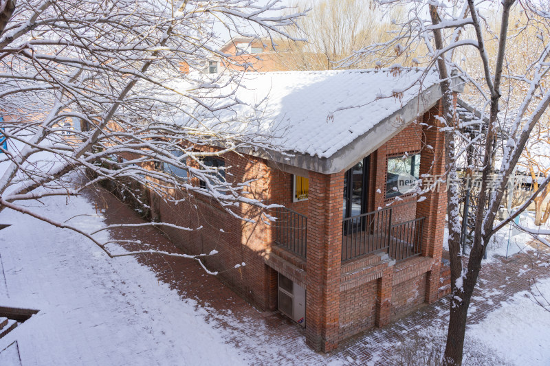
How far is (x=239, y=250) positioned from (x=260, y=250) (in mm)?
954

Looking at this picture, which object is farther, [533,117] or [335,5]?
[335,5]

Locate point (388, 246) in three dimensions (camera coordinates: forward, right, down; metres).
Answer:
(8.12, 2.39, 1.34)

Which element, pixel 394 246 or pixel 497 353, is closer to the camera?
pixel 497 353

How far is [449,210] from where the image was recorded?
6.82 meters

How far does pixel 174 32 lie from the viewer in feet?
16.2

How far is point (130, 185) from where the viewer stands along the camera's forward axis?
15938 millimetres

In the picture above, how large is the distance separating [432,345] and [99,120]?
310 inches

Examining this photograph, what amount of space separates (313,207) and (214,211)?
12.9 feet

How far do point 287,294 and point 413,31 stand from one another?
19.0ft

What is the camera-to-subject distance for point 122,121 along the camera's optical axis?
5547 millimetres

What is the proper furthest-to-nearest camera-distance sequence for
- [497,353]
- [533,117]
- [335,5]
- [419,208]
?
[335,5] → [419,208] → [497,353] → [533,117]

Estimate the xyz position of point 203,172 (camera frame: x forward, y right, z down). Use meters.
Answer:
(5.78, -1.08, -0.16)

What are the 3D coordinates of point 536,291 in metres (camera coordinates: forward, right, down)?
(9.70, 6.60, 2.74)

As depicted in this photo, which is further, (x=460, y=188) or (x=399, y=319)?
(x=460, y=188)

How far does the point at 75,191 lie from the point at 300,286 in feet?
15.1

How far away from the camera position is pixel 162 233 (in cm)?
1361

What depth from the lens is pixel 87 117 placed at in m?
4.88

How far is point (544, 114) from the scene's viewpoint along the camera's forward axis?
1571cm

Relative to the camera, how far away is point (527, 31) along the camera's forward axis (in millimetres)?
14273

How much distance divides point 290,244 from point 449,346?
3.54m

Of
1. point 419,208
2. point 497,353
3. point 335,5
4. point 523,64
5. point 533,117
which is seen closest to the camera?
point 533,117

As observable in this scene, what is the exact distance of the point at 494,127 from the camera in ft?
17.8
